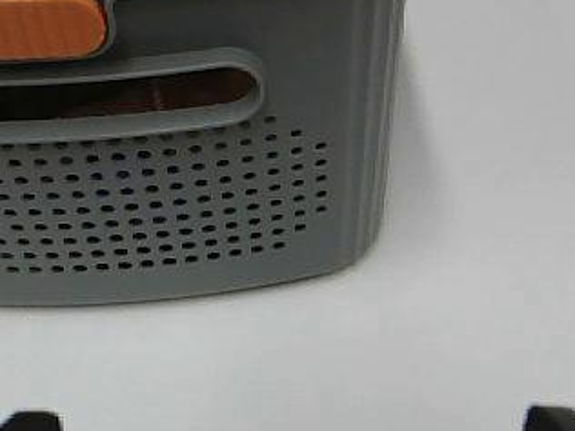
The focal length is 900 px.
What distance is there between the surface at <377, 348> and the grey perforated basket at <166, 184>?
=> 132mm
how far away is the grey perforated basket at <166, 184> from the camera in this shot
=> 381mm
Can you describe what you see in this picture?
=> A grey plastic container with rows of small holes and a long slot stands on a plain white surface, with something orange at the top left and dark gripper tips at the bottom corners.
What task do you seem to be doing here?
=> Unclear, perhaps reaching toward a container
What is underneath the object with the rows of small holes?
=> A white surface
